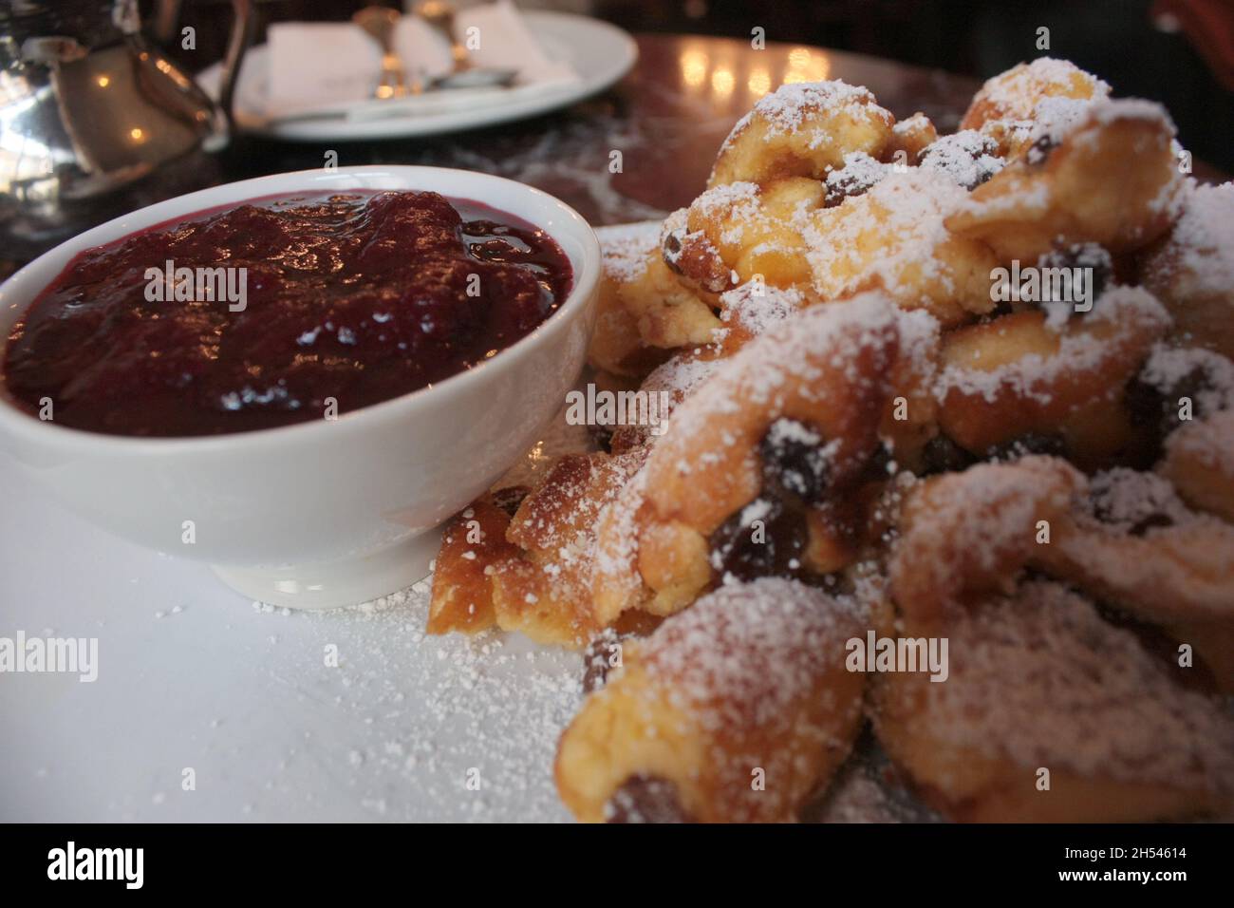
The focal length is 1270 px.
- Estimate depth: the bowl pedestal base. I need it in cm. Just the number.
= 24.1
